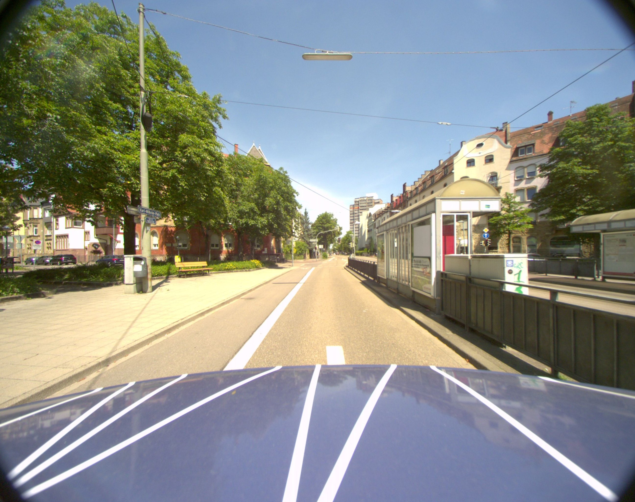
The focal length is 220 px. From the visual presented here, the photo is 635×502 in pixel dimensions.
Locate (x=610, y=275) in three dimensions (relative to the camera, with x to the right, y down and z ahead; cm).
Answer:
(1227, 94, 937)

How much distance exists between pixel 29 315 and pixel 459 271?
9749 millimetres

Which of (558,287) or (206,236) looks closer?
(558,287)

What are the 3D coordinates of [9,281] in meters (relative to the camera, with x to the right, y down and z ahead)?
(-10.17, 0.91, 7.32)

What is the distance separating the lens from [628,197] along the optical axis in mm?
15183

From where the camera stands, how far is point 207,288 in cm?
996

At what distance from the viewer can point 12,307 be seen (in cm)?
610

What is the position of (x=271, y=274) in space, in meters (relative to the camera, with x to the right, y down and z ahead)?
(-3.53, 1.55, 16.70)

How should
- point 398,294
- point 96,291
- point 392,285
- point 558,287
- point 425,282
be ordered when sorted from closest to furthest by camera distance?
point 425,282 → point 398,294 → point 392,285 → point 96,291 → point 558,287

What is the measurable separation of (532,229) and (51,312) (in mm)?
46473

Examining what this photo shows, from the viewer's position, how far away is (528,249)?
3271 cm

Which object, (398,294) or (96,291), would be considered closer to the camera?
(398,294)

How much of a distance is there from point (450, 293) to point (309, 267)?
76.1ft

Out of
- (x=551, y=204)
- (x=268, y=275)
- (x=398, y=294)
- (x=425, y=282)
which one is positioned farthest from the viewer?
(x=551, y=204)

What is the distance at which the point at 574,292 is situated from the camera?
8.68 meters

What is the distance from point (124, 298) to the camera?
7510mm

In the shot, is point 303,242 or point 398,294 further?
point 303,242

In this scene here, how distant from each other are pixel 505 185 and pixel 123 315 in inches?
1798

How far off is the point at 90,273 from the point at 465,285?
49.0 ft

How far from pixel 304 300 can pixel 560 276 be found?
13.4m

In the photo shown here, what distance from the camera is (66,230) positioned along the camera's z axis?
134 ft

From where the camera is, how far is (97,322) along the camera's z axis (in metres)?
5.14

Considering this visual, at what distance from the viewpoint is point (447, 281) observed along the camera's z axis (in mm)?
4332
